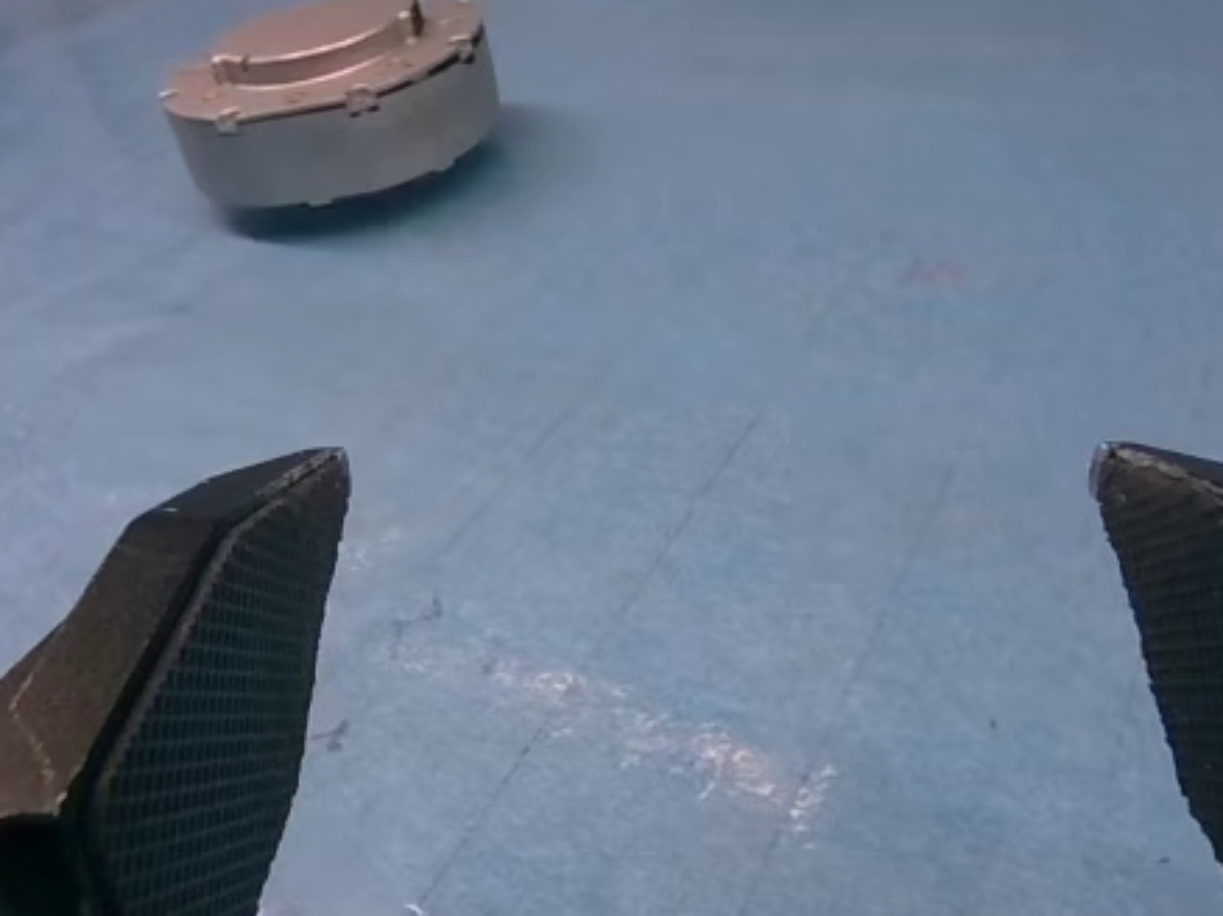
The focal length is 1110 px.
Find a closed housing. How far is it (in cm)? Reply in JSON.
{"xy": [339, 152], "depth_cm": 31.3}
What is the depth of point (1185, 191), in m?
0.273
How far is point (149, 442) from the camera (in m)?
0.246
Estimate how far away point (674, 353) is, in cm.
24.2
